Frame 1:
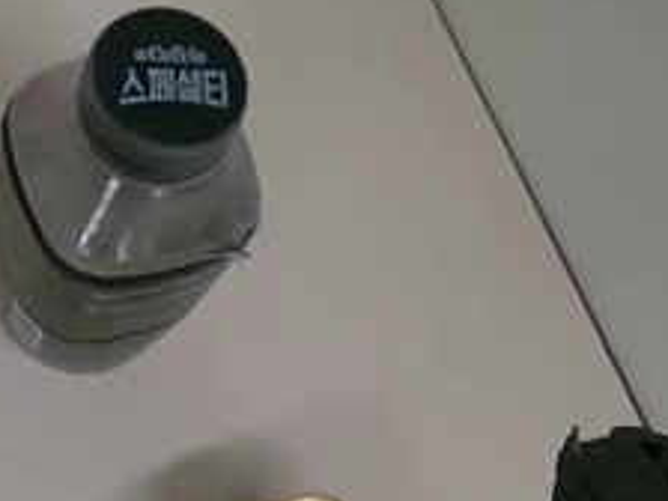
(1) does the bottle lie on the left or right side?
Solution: left
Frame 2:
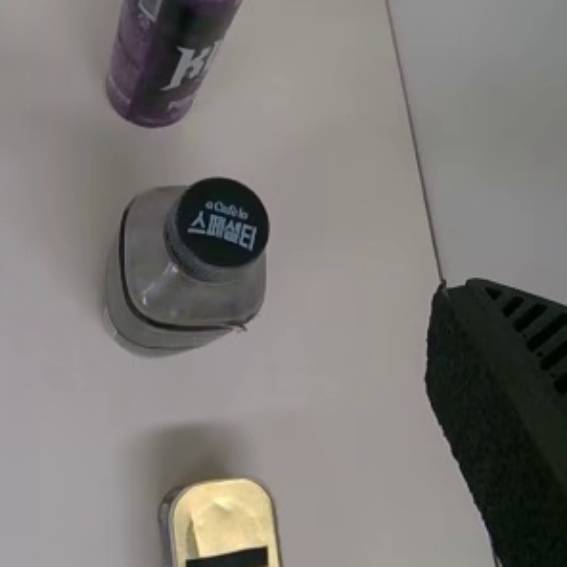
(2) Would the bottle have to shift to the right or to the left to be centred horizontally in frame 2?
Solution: right
